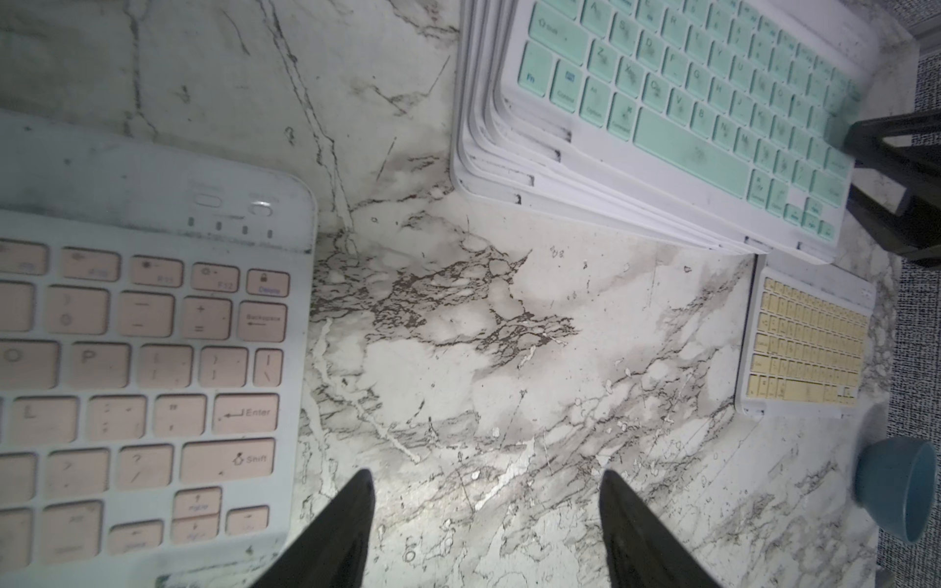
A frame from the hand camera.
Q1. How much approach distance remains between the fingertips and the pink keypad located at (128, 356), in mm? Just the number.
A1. 29

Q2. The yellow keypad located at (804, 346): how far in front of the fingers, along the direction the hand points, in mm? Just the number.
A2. 210

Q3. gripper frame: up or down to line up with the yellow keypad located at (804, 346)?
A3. down

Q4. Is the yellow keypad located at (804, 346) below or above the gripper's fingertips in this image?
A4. above

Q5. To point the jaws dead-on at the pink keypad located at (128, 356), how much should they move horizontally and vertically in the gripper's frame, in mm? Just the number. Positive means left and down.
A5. [119, -21]

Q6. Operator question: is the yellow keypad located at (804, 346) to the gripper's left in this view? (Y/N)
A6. N

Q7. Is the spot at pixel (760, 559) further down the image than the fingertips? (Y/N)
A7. Y

